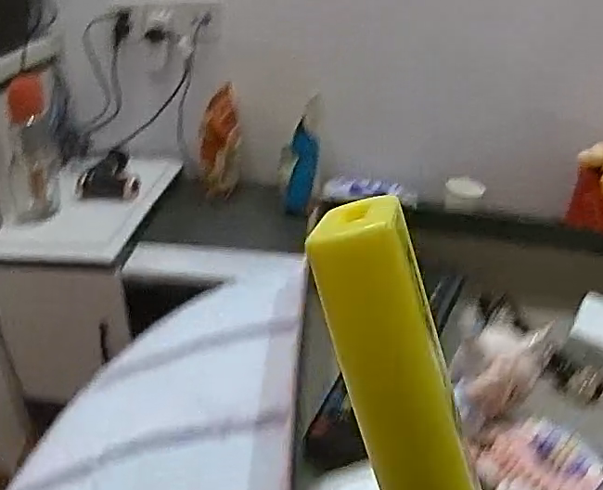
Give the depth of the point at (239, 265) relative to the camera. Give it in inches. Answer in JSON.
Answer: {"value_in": 37.3}
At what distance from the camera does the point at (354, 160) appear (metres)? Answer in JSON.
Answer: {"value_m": 1.199}
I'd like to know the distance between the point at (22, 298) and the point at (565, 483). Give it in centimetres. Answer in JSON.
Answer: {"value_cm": 99.4}
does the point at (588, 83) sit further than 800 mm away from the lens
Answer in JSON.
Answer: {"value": true}
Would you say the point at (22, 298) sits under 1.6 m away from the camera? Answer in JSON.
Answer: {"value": true}
